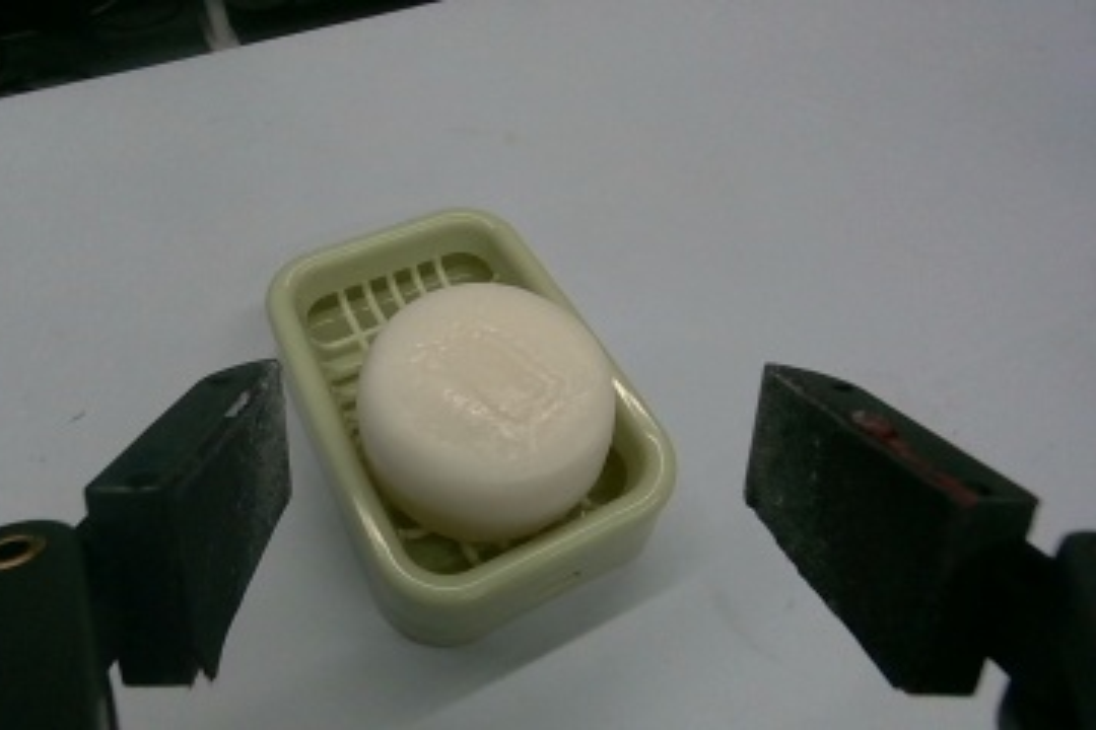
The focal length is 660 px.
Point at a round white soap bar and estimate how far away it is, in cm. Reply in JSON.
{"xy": [488, 387], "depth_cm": 16.1}
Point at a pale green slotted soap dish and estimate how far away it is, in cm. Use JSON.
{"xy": [452, 585], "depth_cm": 15.3}
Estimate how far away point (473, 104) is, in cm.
30.8
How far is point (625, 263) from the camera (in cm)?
25.6
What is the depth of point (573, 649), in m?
0.176
